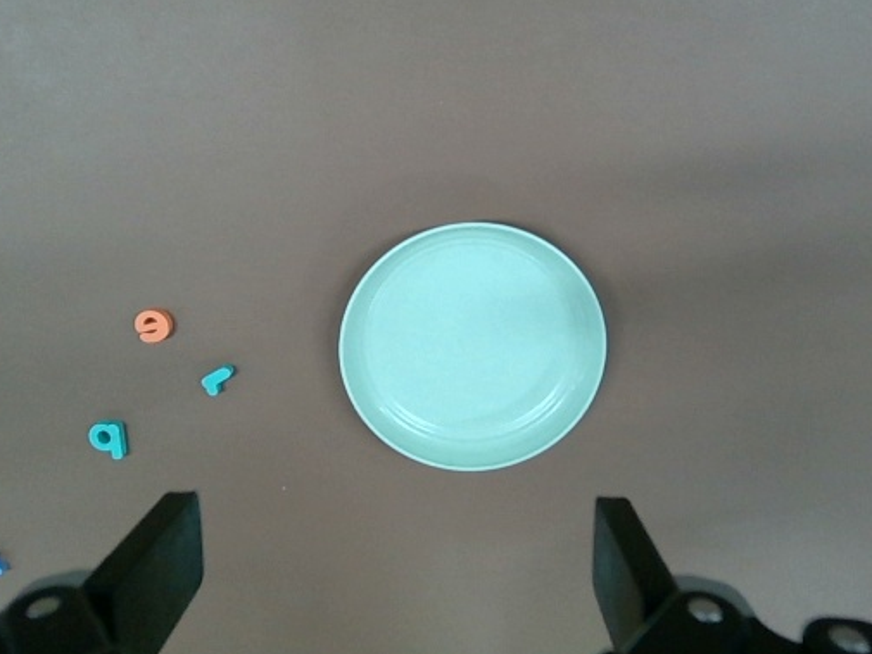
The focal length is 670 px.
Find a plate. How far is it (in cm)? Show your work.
Position in the image: (472, 330)
Edges: (339, 346), (605, 346)
Apparent span = 605 - 339 = 266 px
Real span ≈ 19.9 cm
Depth = focal length × real span / apparent span = 670 × 19.9 / 266 = 50.1 cm
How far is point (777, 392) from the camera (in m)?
0.54
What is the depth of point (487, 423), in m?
0.54
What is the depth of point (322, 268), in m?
0.50
